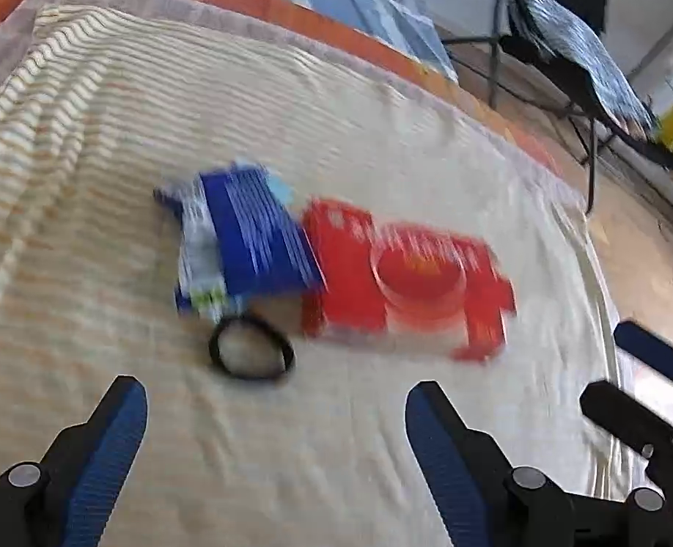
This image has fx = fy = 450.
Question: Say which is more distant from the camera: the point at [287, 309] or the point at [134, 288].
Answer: The point at [287, 309].

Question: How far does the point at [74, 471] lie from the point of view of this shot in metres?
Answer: 0.067 m.

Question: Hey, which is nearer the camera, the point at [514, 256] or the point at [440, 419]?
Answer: The point at [440, 419].

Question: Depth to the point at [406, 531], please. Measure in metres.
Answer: 0.204 m.

